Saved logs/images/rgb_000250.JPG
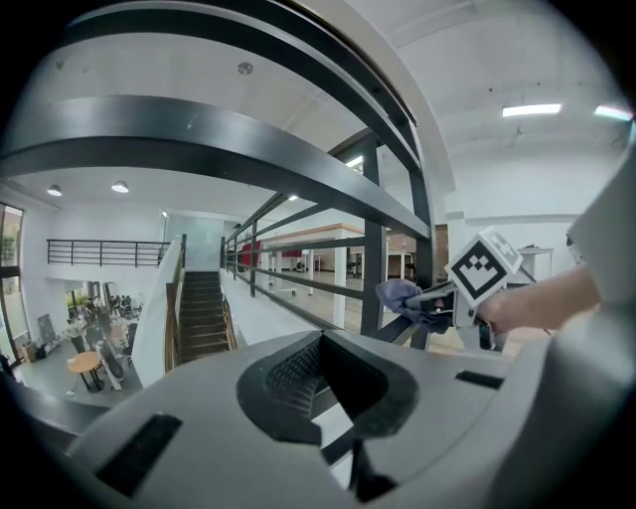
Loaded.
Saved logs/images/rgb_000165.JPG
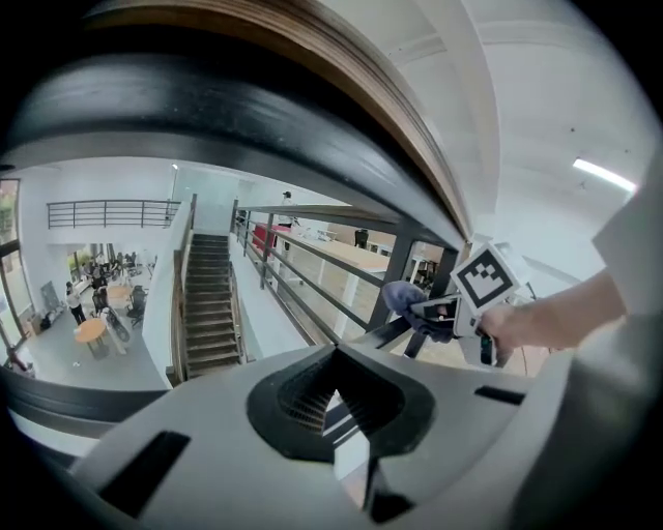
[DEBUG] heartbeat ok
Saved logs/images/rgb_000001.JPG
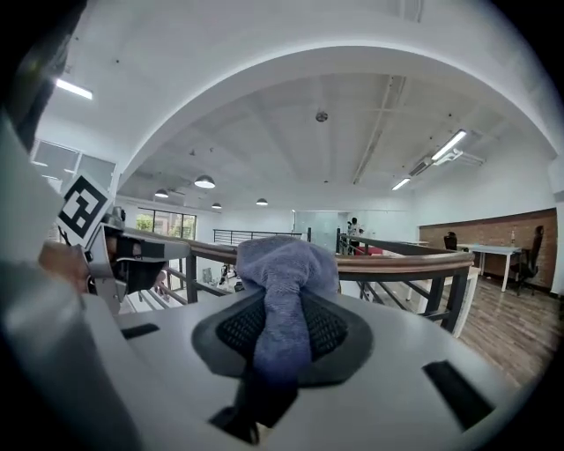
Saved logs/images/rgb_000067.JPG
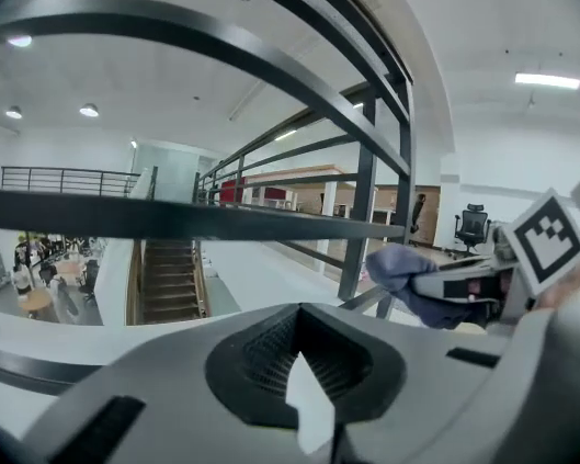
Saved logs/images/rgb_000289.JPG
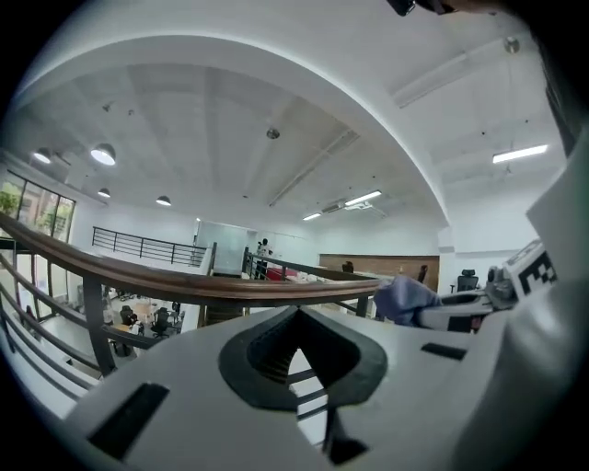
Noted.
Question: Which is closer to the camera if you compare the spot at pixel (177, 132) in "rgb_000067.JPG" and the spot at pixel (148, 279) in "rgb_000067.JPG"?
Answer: the spot at pixel (148, 279) in "rgb_000067.JPG"

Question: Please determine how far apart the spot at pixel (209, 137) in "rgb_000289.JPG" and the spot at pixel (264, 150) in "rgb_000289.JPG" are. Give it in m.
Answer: about 1.47 m

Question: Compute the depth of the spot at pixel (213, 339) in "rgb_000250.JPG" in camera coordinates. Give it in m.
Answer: about 3.02 m

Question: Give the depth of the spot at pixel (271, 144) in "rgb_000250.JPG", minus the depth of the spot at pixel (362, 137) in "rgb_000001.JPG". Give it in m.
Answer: -2.81 m

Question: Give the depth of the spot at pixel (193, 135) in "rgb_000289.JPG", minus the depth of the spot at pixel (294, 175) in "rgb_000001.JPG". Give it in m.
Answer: -3.47 m

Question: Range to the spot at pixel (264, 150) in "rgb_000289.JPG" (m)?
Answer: about 3.24 m

